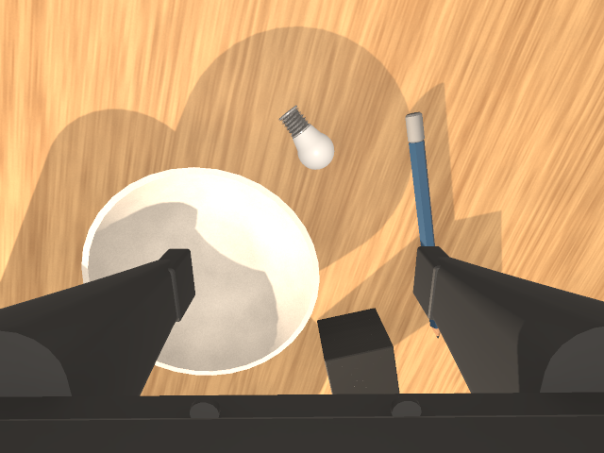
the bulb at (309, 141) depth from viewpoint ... 17.8 centimetres
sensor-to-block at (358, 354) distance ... 19.8 centimetres
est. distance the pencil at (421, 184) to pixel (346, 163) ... 4.4 centimetres
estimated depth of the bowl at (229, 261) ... 21.2 centimetres
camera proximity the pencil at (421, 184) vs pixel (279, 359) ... The pencil at (421, 184)
